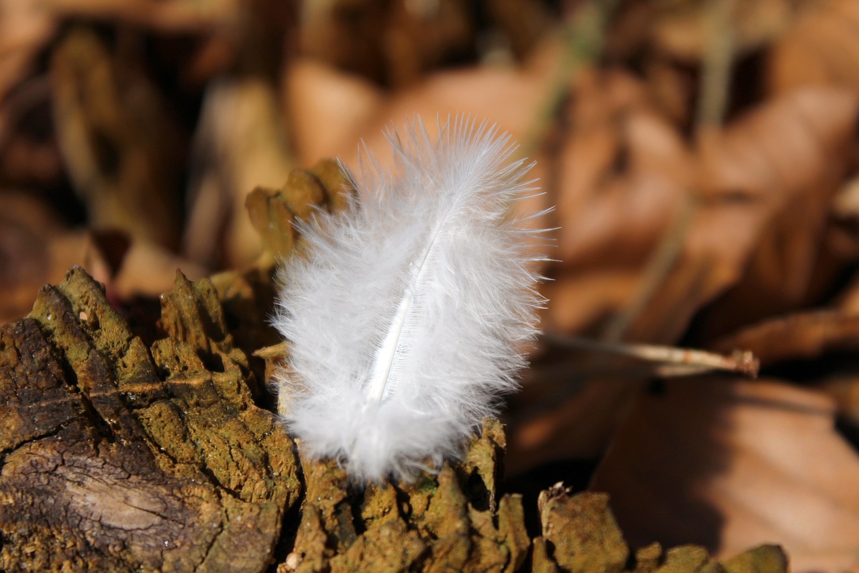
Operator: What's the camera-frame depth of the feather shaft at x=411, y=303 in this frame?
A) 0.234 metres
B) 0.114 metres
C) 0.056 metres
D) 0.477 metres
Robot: B)
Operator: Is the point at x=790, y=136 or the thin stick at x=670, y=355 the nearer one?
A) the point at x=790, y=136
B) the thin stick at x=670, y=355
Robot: B)
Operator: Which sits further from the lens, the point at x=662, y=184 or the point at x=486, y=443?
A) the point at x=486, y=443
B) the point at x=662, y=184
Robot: B)
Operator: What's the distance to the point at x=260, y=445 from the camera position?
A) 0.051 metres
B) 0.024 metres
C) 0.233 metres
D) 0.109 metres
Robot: D)
